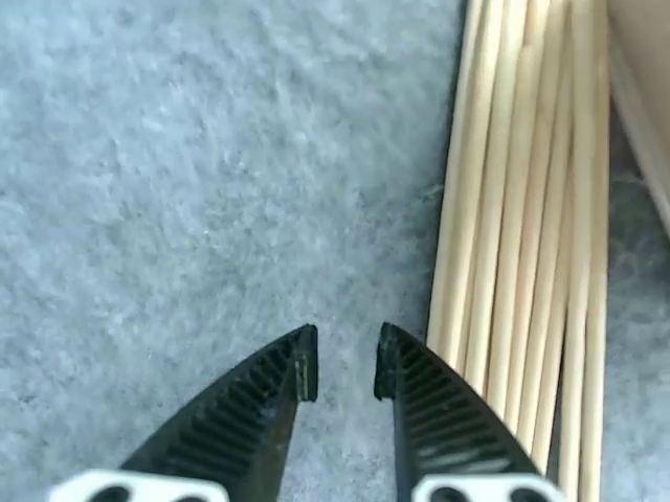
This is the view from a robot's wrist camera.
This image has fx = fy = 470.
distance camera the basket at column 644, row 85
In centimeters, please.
The camera is 13.1 centimeters from the basket at column 644, row 85.
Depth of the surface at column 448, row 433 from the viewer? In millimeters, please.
Its depth is about 88 millimeters.
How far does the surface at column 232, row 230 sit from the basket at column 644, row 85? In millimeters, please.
Around 124 millimeters.
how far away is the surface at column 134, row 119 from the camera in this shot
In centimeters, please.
13.4 centimeters, roughly.
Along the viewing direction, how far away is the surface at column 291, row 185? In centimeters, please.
14.0 centimeters from the camera.
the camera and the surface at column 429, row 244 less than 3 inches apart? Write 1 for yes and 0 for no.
0
